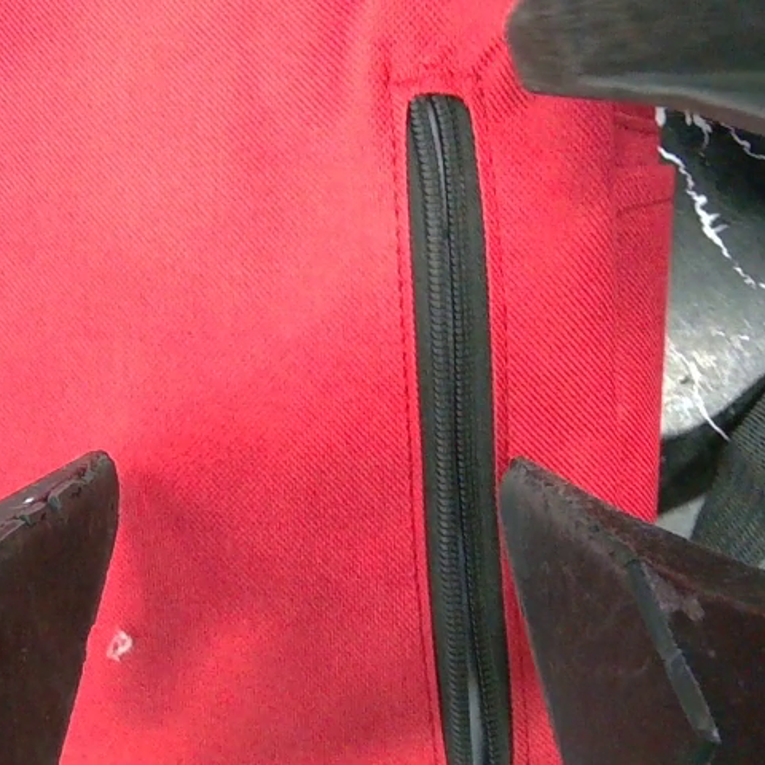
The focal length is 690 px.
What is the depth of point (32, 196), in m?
0.158
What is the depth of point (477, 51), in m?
0.138
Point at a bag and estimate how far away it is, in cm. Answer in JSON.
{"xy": [223, 243], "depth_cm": 14.9}
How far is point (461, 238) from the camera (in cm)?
13.8
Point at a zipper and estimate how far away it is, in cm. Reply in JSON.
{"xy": [450, 278], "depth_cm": 13.9}
